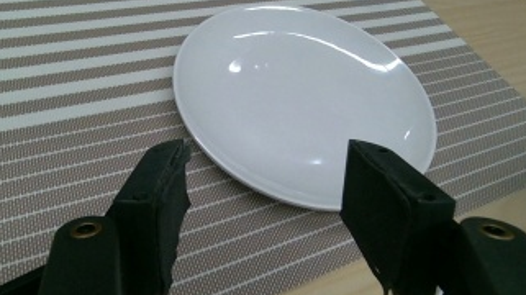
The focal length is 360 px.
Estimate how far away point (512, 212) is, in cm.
25.9
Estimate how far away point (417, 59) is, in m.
0.344
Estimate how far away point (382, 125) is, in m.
0.280
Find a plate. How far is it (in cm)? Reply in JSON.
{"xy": [292, 86], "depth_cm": 29.2}
